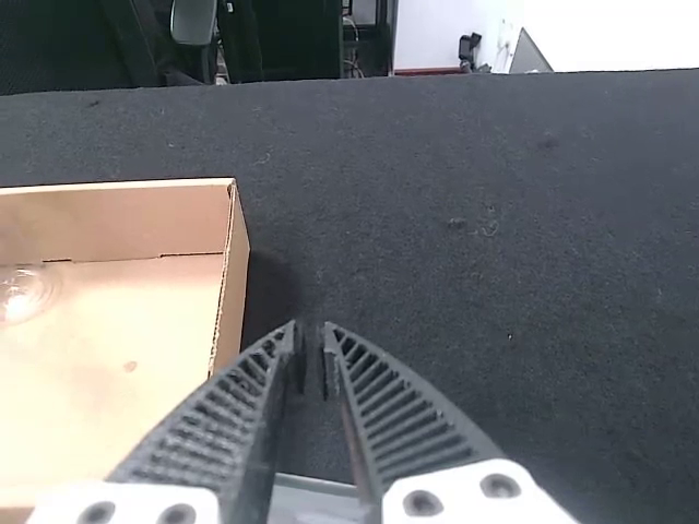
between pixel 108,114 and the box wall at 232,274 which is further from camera Pixel 108,114
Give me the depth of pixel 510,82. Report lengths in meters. 0.351 meters
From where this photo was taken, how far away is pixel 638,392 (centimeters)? 20.9 centimeters
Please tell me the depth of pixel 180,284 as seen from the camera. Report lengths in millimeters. 251 millimeters
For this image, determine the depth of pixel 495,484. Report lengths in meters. 0.080 meters
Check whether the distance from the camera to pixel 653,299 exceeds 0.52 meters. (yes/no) No
